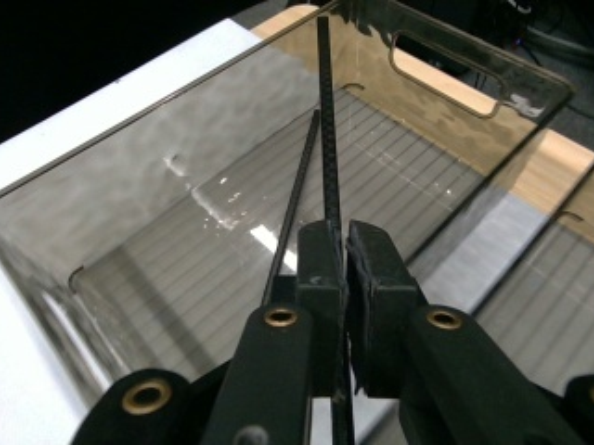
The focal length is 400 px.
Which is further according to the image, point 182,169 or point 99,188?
point 182,169

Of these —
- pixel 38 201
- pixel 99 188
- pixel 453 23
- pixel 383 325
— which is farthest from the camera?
pixel 453 23

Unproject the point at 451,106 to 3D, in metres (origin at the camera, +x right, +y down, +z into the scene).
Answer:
(0.105, -0.079, 0.273)

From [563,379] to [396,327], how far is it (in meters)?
0.183

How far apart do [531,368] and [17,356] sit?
0.904 feet

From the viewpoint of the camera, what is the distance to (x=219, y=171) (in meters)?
0.280

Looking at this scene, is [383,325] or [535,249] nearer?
[383,325]

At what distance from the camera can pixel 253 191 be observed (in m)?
0.272

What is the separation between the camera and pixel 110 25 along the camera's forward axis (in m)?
0.495

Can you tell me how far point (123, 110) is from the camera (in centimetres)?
32.4

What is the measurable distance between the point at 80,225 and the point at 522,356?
9.81 inches

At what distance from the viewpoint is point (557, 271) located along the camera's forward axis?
23.1 cm

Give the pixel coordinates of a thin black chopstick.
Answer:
(325, 112)

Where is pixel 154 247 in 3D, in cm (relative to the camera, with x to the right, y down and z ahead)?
(-8.9, 1.6, 25.3)

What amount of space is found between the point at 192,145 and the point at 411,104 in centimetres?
16.0

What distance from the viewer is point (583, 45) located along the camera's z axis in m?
1.261

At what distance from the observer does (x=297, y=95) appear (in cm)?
29.3

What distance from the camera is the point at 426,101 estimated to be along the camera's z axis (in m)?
0.285
